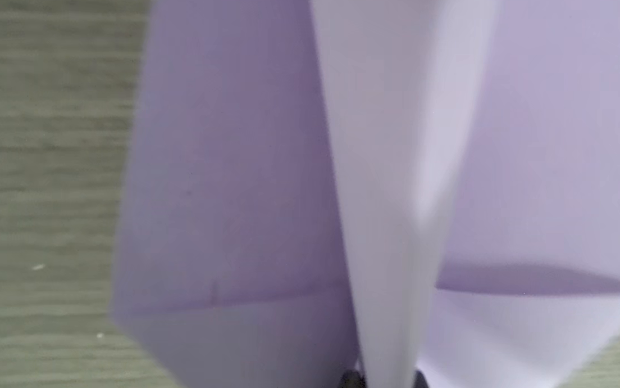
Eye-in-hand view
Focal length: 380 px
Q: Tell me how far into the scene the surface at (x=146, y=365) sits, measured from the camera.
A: 0.116m
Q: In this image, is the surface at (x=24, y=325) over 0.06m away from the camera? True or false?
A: true
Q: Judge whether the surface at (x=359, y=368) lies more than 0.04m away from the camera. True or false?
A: true
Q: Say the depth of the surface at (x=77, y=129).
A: 0.094m
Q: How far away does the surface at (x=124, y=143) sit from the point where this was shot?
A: 0.094m
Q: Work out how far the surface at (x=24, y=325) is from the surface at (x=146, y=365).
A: 0.031m
